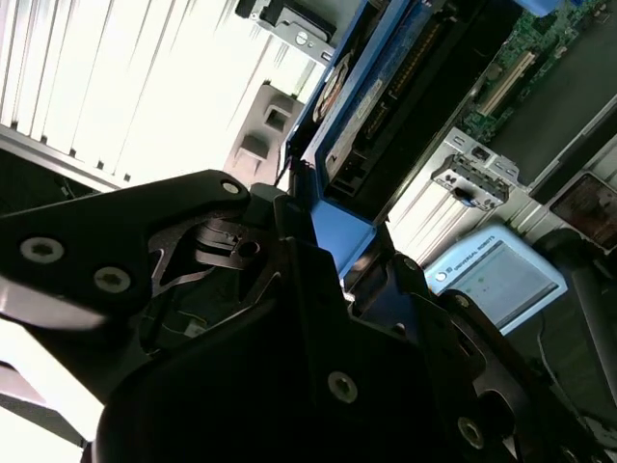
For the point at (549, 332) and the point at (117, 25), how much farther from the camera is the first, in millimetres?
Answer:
about 1427mm
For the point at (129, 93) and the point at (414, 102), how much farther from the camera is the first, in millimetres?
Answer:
about 380mm
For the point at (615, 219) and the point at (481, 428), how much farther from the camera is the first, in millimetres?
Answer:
about 530mm
